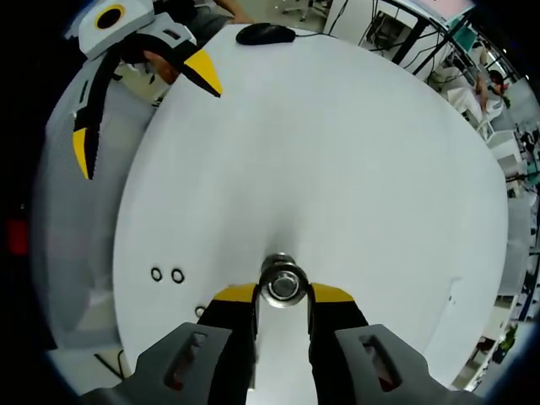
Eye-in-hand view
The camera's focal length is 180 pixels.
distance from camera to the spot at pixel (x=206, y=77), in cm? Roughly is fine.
approximately 11 cm
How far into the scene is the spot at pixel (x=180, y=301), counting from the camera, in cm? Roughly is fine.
approximately 17 cm
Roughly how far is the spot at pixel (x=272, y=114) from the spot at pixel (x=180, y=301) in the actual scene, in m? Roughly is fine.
approximately 0.26 m
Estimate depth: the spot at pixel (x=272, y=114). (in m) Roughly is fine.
approximately 0.20 m
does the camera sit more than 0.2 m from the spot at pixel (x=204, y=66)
no
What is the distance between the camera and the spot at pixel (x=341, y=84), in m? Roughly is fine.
approximately 0.22 m
